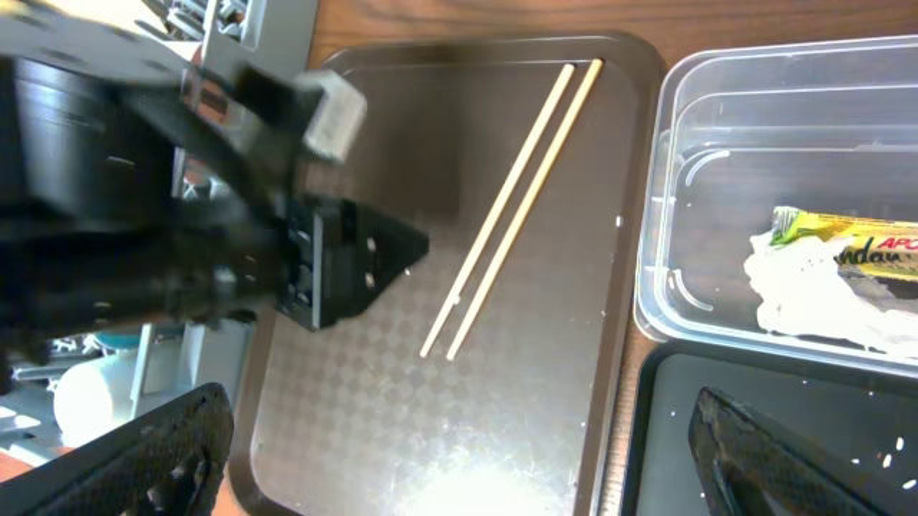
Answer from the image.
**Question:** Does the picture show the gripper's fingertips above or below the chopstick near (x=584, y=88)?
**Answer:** Below

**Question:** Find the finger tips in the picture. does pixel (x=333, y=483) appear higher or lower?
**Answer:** Lower

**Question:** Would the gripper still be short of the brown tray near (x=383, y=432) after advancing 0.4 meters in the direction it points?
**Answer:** No

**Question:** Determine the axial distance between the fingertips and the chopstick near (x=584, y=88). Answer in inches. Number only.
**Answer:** 11

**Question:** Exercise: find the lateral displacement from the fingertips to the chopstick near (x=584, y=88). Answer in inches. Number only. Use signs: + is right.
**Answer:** +4

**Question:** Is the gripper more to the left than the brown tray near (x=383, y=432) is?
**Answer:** No

